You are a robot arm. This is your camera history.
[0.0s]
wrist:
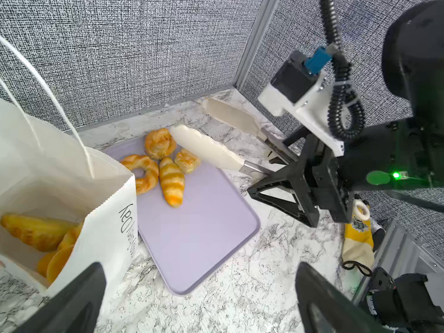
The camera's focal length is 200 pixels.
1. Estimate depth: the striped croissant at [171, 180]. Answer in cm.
Approx. 48.4 cm.
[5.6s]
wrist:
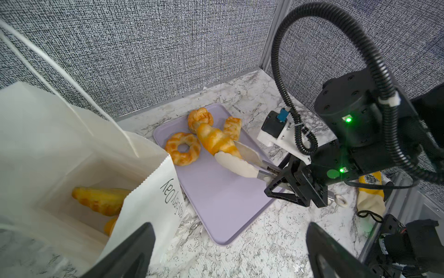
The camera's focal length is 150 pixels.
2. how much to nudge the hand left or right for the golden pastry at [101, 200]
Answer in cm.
Left: 25.1 cm.
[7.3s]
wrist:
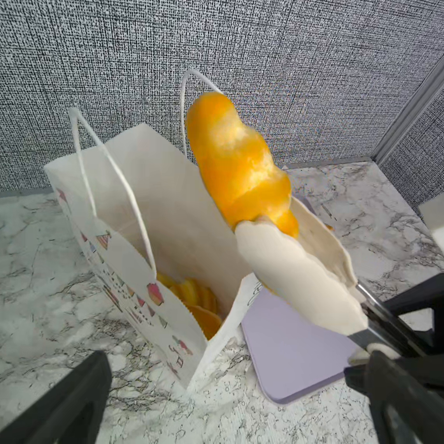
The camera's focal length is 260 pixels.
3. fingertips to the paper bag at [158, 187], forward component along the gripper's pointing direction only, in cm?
Approx. 28.1 cm.
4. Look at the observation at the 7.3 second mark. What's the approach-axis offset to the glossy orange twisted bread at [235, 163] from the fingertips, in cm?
Approx. 7.7 cm.
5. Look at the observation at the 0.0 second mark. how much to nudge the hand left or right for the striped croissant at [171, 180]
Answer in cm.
Left: 6.0 cm.
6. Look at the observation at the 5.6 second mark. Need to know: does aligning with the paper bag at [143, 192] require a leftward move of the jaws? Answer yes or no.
Yes.
